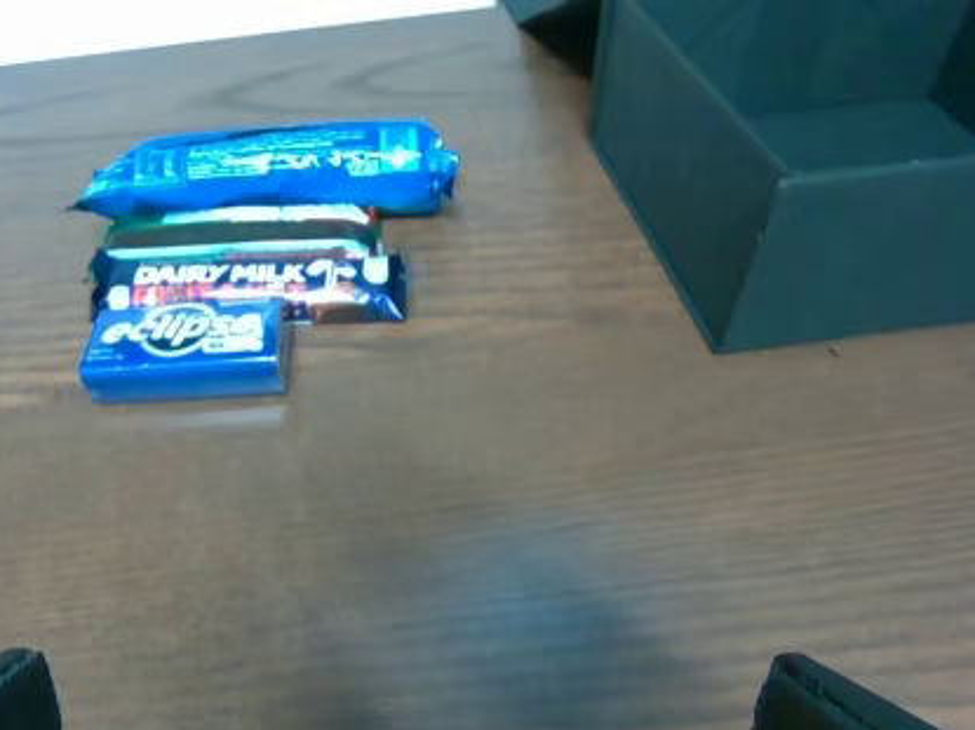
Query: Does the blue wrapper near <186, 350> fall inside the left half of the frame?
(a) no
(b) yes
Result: b
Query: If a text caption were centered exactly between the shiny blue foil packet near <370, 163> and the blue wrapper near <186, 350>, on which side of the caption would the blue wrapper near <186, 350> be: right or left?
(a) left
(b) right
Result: a
